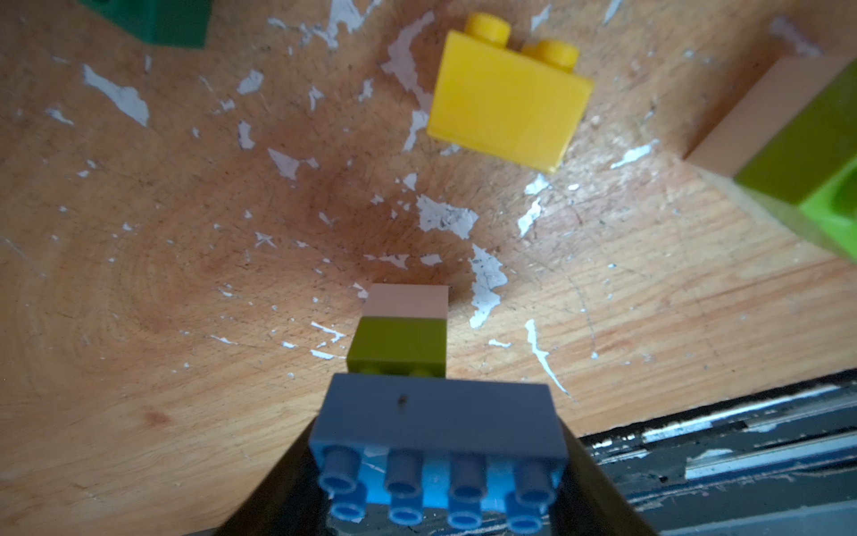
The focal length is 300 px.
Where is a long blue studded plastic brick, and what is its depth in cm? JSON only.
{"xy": [459, 445], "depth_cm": 6.8}
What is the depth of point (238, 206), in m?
0.11
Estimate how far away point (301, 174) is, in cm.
10.6
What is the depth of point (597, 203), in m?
0.11
